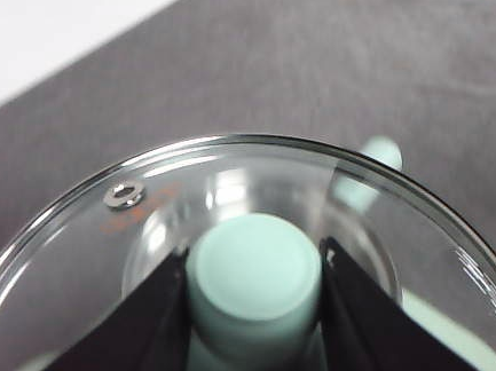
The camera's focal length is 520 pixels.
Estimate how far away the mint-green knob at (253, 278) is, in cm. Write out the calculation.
Physical size ~ 3.2 cm
Edges: (253, 213), (253, 370)
Apparent size = 370 - 213 = 157 px
Depth = focal length * physical size / apparent size = 520 * 3.2 / 157 = 10.6 cm
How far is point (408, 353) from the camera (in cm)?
7.5
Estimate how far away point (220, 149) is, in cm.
19.1
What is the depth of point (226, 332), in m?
0.103
